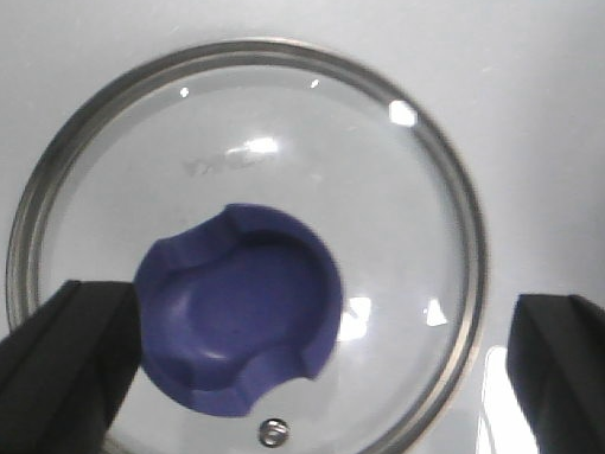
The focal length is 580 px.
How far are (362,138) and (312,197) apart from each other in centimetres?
2.9

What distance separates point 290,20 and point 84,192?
98 millimetres

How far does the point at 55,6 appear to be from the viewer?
0.21 metres

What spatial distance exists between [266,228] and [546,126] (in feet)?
0.39

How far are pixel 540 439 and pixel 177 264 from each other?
0.340 feet

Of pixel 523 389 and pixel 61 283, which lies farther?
pixel 61 283

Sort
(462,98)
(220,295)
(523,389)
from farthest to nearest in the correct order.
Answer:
(462,98), (220,295), (523,389)

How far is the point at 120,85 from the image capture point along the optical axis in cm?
21.3

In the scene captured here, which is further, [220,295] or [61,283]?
[61,283]

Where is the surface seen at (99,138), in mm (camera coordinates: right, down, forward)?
(-74, -33, 215)

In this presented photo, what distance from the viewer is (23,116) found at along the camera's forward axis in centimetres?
21.5

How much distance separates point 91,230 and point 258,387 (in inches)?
3.74

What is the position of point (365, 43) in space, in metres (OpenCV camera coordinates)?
(0.023, -0.067, 0.210)

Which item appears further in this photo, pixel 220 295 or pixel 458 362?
pixel 458 362

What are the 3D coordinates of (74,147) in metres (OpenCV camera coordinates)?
(-0.083, -0.029, 0.216)

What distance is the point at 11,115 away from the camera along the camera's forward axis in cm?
21.5

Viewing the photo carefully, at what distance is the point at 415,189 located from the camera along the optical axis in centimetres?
21.5

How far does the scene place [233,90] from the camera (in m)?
0.21

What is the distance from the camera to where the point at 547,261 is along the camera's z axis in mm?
216

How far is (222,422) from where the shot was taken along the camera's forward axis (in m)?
0.22

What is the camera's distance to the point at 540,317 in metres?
0.10

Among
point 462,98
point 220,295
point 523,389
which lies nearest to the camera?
point 523,389

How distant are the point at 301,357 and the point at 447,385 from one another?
0.273 ft
